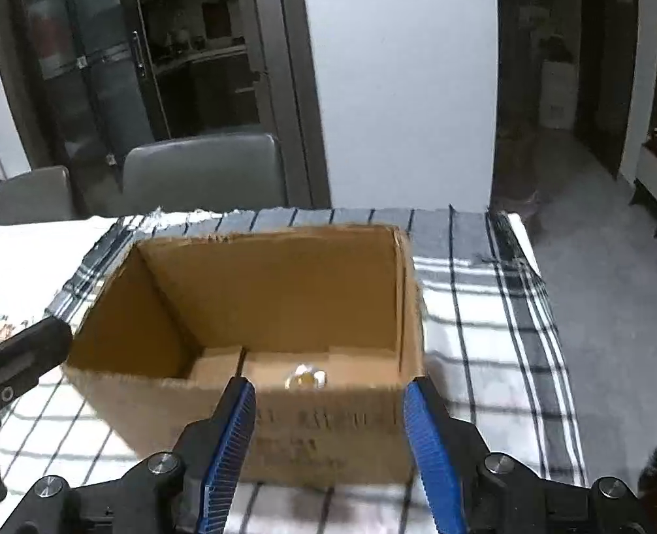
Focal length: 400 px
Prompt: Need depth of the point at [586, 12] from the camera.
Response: 84.7 inches.

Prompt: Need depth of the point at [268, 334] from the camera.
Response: 15.1 inches.

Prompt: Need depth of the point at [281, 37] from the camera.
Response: 49.0 inches.

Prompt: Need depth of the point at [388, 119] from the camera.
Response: 50.1 inches.

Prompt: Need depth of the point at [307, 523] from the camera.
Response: 10.5 inches.

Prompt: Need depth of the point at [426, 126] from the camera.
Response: 49.5 inches.

